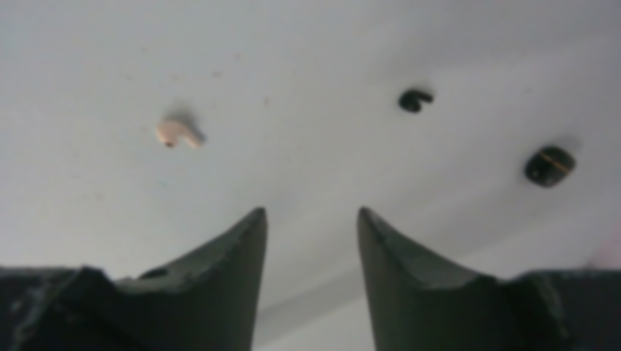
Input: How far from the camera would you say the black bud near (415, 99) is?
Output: 10 in
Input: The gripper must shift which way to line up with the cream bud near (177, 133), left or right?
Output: Left
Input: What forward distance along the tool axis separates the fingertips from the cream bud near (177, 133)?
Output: 3 in
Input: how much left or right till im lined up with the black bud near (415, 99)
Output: Right by 3 in
